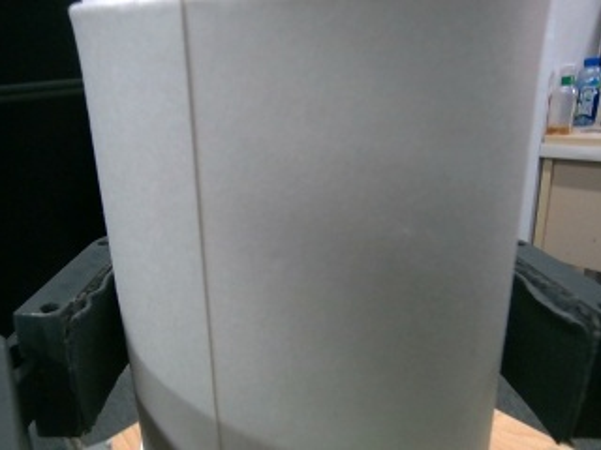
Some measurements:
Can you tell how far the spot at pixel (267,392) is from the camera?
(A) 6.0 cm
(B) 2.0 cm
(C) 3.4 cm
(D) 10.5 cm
(A) 6.0 cm
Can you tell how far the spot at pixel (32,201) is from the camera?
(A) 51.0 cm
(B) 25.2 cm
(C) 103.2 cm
(C) 103.2 cm
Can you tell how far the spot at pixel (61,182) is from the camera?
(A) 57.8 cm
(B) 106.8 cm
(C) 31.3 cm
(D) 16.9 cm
(B) 106.8 cm
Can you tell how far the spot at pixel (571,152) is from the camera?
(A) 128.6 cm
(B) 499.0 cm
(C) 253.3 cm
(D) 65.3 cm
(A) 128.6 cm
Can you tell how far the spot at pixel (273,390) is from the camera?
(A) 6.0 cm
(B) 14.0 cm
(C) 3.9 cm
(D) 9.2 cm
(A) 6.0 cm
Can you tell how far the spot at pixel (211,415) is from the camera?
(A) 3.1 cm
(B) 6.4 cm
(B) 6.4 cm
